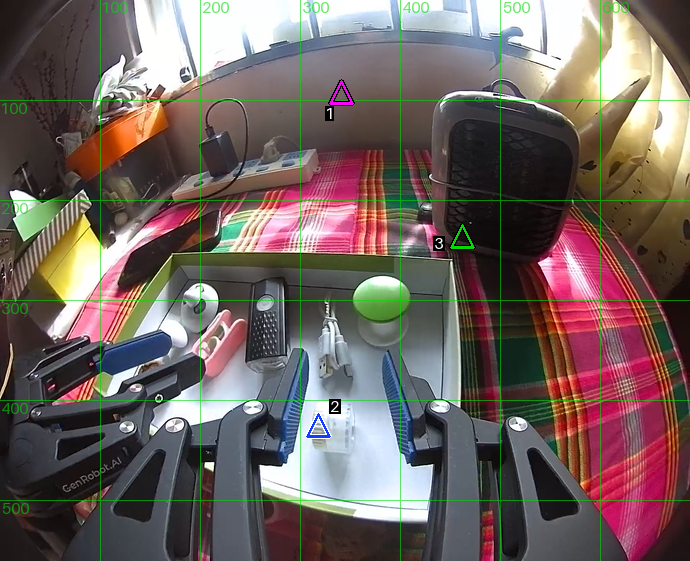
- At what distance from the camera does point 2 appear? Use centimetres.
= 11.1
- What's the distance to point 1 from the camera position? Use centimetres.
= 36.6
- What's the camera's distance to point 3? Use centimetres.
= 19.1
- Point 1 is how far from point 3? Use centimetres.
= 36.0
